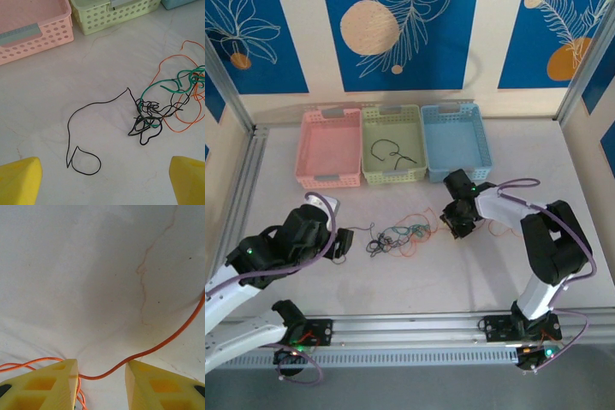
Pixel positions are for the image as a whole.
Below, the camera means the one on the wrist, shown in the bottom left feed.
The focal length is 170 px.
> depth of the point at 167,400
roughly 5.9 cm
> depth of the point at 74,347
roughly 11.1 cm
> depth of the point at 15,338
roughly 12.2 cm
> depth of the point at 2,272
roughly 9.3 cm
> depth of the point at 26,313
roughly 10.5 cm
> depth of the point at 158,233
roughly 6.5 cm
